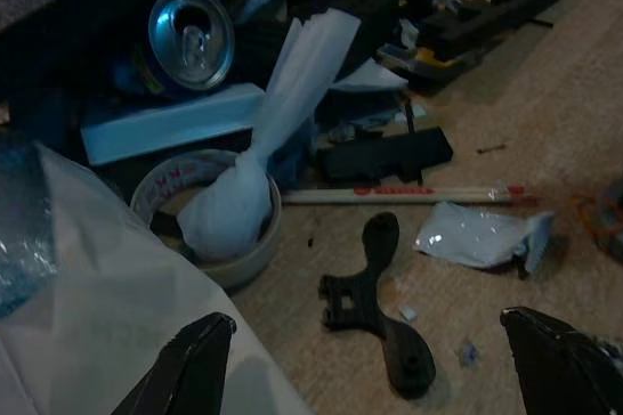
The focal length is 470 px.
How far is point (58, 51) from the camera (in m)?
0.206
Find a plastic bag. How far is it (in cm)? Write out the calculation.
Position in the image: (221, 218)
Edges: (200, 257), (344, 14)
Size in the image = √((344 - 200)² + (257 - 14)²) = 282 px
Physical size ≈ 14.9 cm
Distance from the camera = focal length · physical size / size in the image = 470 · 14.9 / 282 = 24.8 cm
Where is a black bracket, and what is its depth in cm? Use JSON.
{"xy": [406, 355], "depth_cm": 21.0}
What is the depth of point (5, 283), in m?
0.228
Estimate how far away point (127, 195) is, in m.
0.270
